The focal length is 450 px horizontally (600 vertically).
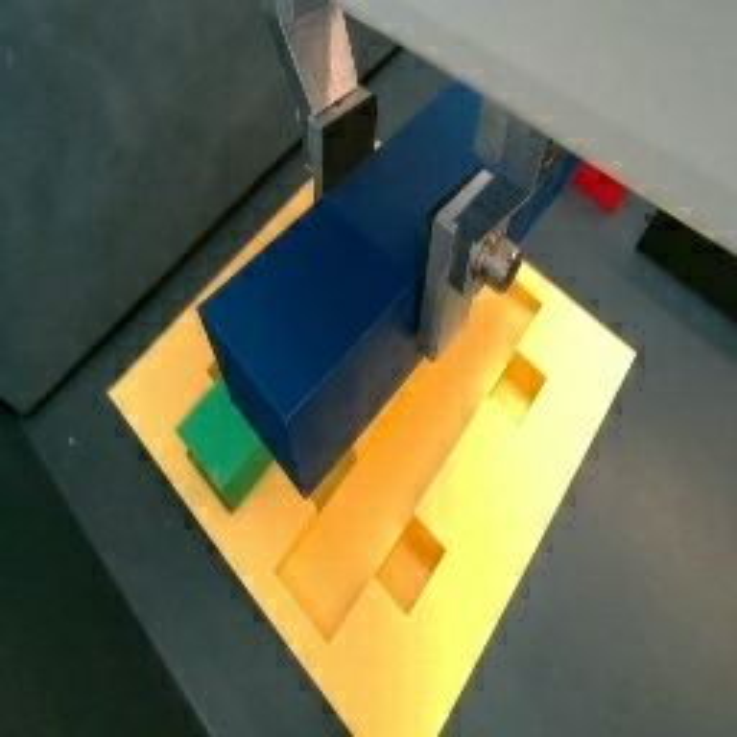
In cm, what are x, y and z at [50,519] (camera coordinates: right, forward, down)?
(-19.1, 27.5, 6.8)

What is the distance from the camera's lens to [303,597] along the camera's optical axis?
0.24 meters

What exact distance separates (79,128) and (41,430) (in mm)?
164

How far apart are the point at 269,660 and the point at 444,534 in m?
0.12

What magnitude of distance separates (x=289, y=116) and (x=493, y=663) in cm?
36.0

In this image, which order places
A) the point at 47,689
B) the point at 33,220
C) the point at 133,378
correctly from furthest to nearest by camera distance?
the point at 33,220 > the point at 133,378 > the point at 47,689

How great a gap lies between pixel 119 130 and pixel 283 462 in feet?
0.97

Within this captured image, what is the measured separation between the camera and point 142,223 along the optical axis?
13.58 inches

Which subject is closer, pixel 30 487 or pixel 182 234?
pixel 30 487

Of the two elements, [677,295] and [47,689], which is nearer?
[47,689]

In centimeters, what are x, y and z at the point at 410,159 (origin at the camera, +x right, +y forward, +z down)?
(1.6, 14.1, -5.0)

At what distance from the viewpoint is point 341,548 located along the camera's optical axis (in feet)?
0.81

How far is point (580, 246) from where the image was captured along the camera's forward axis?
1.231 ft

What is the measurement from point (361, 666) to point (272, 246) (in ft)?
0.54

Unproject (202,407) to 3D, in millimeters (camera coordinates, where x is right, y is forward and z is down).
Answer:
(-83, 237, 14)

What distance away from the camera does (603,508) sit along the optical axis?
0.30 m

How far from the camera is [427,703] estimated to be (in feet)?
0.69

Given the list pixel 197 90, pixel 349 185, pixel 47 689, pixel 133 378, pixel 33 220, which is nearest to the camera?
pixel 349 185

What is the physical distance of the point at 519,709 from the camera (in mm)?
257

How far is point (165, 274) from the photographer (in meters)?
0.37

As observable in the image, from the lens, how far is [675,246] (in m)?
0.35

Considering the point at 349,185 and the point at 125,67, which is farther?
the point at 125,67

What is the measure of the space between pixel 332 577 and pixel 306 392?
158 millimetres
